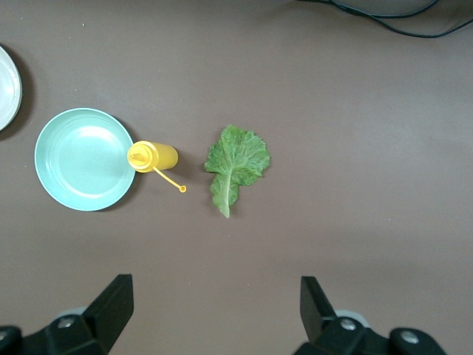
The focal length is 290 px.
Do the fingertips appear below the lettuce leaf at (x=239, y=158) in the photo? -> Yes.
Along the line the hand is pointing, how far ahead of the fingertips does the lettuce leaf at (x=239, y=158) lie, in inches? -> 15.6 in ahead.
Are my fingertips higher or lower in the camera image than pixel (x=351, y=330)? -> The fingertips are higher in the camera image.
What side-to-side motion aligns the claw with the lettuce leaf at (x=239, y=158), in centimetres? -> Close to 1.6 cm to the right.
